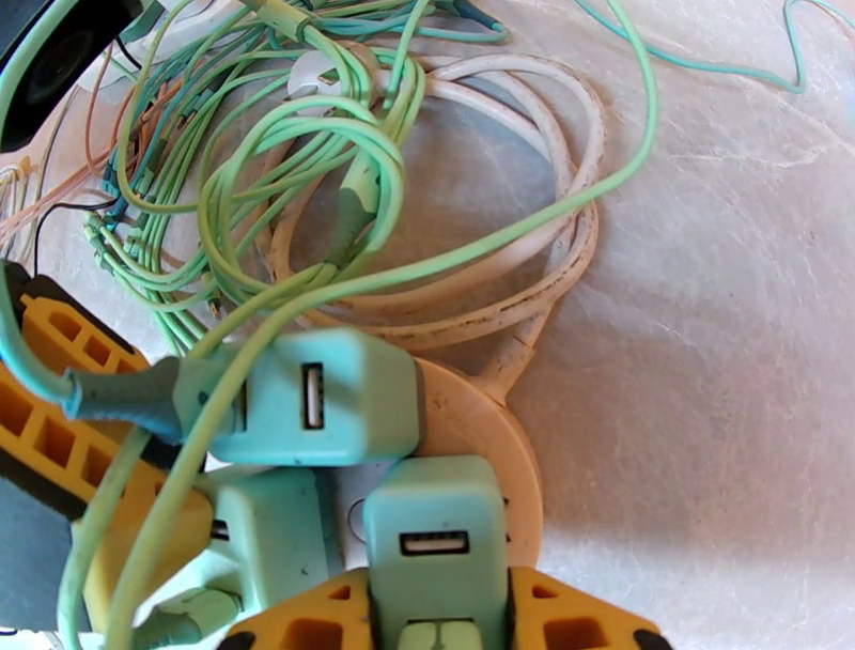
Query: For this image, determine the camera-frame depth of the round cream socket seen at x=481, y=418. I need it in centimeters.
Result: The round cream socket seen at x=481, y=418 sits about 10.6 centimeters away.
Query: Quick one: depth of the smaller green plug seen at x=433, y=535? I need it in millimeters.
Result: 75 millimeters or so.
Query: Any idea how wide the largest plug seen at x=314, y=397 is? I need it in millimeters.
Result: Just about 26 millimeters.
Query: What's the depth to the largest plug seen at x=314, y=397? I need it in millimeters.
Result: Approximately 82 millimeters.
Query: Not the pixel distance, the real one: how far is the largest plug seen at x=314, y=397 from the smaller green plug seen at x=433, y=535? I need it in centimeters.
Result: The distance is about 3.3 centimeters.
